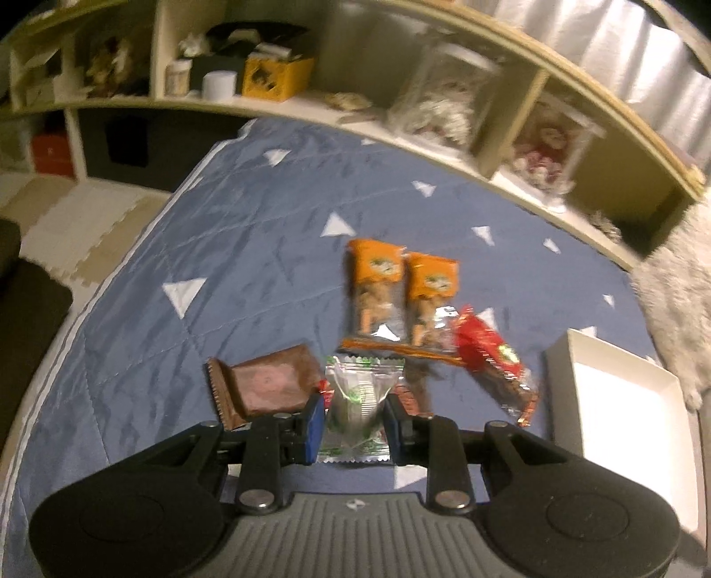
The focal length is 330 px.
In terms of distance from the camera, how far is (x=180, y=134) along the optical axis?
1.864 ft

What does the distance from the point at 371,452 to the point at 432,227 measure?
344 millimetres

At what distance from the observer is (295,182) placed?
38.6 centimetres

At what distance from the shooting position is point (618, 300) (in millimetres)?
484

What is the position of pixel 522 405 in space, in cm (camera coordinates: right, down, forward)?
(17.5, 8.5, 30.7)

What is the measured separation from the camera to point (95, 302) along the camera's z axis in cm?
23.8

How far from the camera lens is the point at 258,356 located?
25.7 cm

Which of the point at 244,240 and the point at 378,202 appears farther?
the point at 378,202

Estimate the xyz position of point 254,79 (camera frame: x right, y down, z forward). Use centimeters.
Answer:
(-19.8, -48.7, 50.6)

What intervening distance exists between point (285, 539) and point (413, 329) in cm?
26.4

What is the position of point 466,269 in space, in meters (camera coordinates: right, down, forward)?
(0.140, -0.068, 0.395)

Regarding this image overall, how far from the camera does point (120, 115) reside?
532 millimetres

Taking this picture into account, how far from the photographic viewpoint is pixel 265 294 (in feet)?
0.944

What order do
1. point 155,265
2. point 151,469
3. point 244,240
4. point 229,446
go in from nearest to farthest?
point 151,469 < point 229,446 < point 155,265 < point 244,240

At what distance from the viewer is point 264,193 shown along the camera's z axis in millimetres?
361

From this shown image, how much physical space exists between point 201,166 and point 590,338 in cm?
55.5

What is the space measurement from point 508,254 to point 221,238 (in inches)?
15.04

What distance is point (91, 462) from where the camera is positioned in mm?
165

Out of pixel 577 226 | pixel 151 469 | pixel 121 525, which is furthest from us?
pixel 577 226

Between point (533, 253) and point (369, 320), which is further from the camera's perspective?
point (533, 253)

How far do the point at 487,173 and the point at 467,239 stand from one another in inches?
8.52

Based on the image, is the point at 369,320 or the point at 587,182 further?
the point at 587,182

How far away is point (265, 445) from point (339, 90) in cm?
84.9
